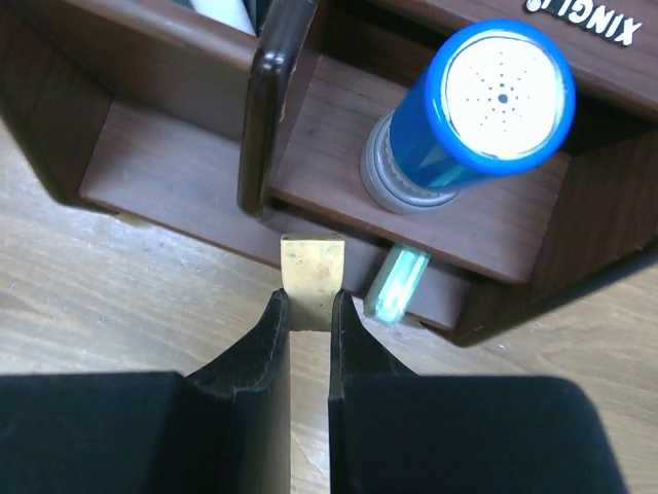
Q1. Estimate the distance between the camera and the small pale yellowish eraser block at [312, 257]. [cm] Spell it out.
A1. Fourteen centimetres.

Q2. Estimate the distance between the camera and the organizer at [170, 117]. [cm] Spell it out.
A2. Sixteen centimetres.

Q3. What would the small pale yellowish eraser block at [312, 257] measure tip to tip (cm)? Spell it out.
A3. Three centimetres.

